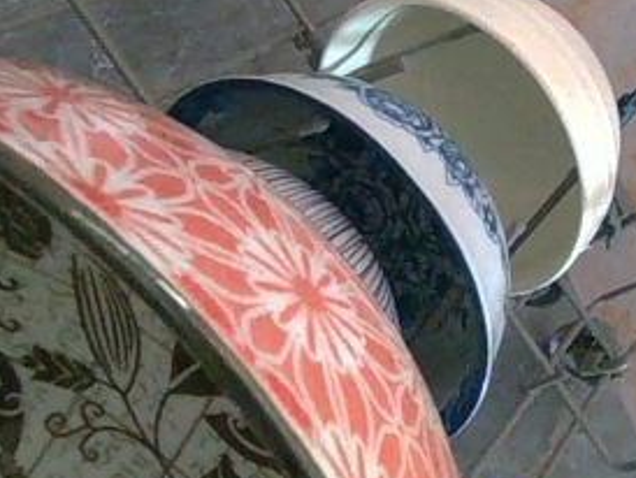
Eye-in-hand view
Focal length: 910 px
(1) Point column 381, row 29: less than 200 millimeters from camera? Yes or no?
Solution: No.
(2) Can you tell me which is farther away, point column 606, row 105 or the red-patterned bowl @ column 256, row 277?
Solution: Point column 606, row 105.
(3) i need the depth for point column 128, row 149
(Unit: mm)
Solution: About 78 millimeters.
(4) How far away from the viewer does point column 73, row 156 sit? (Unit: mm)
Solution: About 72 millimeters.
